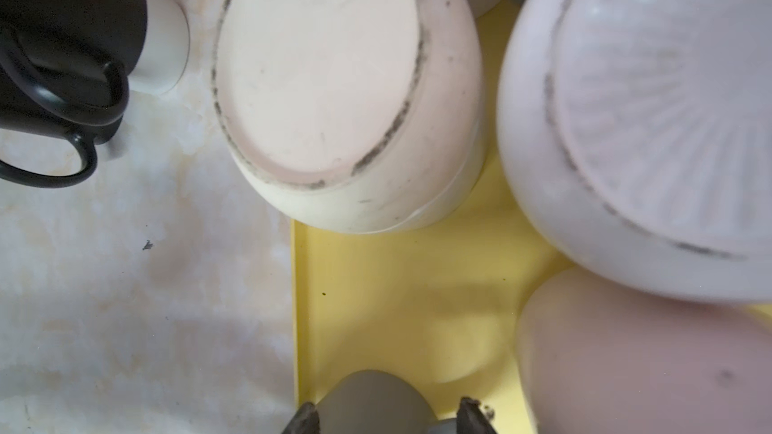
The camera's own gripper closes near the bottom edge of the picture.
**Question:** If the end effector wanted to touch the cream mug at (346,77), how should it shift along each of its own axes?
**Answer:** 0.01 m left, 0.09 m up, 0.03 m forward

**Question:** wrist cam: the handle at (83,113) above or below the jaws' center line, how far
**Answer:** 0.07 m up

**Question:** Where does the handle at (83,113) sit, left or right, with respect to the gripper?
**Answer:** left

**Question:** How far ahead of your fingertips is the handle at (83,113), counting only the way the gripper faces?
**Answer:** approx. 0.12 m

